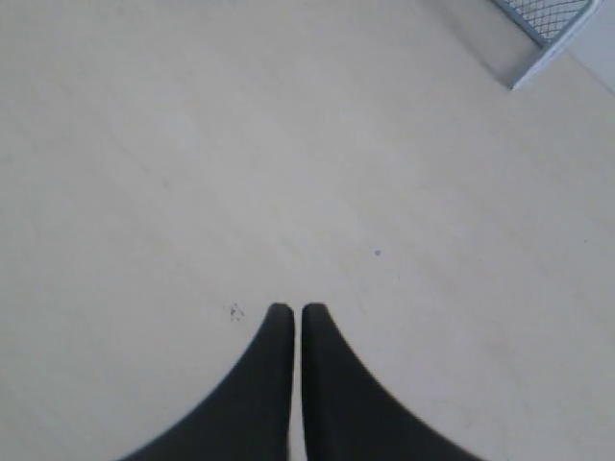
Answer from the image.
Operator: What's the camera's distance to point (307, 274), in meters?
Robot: 0.377 metres.
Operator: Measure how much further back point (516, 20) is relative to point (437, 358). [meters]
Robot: 0.178 metres.
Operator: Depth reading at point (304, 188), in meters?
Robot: 0.408 metres.
